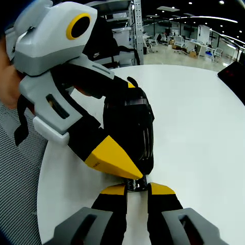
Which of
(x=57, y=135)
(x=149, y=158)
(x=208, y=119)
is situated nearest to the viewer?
(x=57, y=135)

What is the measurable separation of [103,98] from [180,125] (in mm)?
200

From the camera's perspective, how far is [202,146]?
0.138 metres

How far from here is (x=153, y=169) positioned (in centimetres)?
13.5

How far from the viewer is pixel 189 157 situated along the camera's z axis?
0.437ft

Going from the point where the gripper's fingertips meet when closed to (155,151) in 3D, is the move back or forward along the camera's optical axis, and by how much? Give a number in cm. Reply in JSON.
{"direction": "forward", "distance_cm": 3.4}

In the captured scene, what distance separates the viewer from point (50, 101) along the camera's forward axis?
0.075 metres

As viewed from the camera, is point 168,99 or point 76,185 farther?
point 168,99

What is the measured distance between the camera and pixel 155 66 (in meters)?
0.388

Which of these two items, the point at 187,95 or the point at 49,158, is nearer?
the point at 49,158

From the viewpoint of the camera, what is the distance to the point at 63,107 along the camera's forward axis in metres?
0.078

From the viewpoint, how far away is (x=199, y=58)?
2653 mm

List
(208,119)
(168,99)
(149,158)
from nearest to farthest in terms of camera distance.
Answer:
(149,158) → (208,119) → (168,99)

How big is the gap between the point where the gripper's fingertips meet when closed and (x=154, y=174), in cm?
2.3

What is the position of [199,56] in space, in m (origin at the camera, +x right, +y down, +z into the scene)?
(2.693, -2.566, 2.686)

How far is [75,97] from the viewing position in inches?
12.44

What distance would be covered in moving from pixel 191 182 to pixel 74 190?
171 millimetres

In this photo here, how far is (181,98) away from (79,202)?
11.40 inches

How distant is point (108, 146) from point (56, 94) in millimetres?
64

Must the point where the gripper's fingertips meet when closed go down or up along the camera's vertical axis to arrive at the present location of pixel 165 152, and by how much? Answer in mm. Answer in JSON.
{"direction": "up", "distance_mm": 25}

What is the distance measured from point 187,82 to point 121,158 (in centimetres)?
32.2

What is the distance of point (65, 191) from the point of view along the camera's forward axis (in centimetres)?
12.9

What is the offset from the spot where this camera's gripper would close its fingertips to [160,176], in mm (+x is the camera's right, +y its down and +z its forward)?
(29, 3, 7)

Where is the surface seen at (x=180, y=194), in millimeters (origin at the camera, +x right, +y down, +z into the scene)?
(72, 94, 101)

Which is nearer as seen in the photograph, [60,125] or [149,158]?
[60,125]

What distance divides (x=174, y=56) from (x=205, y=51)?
1.531 metres

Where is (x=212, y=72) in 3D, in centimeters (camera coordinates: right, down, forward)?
(40.8, -25.0, 33.6)
